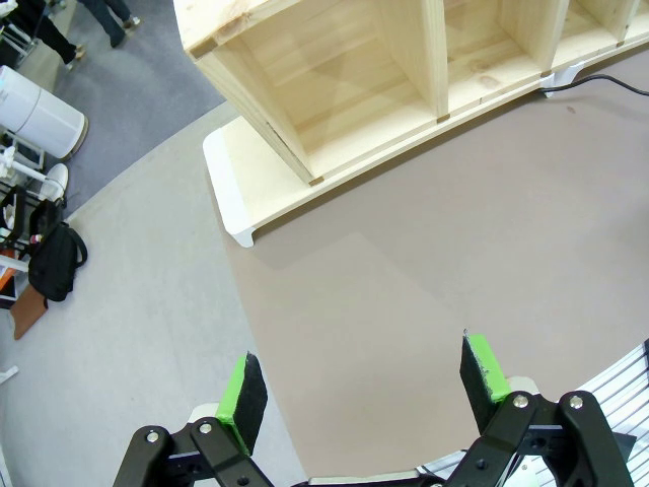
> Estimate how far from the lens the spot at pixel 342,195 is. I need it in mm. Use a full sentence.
The distance between the lens and the spot at pixel 342,195 is 538 millimetres.
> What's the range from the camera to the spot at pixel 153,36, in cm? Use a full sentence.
In camera coordinates, the spot at pixel 153,36 has a depth of 210.6 centimetres.
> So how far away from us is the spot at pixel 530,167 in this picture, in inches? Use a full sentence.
The spot at pixel 530,167 has a depth from the camera of 18.3 inches.
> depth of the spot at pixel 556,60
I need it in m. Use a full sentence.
The spot at pixel 556,60 appears at a camera distance of 0.411 metres.
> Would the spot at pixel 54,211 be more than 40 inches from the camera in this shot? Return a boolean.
True
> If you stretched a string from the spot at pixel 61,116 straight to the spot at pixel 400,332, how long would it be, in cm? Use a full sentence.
The 3D distance between the spot at pixel 61,116 and the spot at pixel 400,332 comes to 253.5 centimetres.
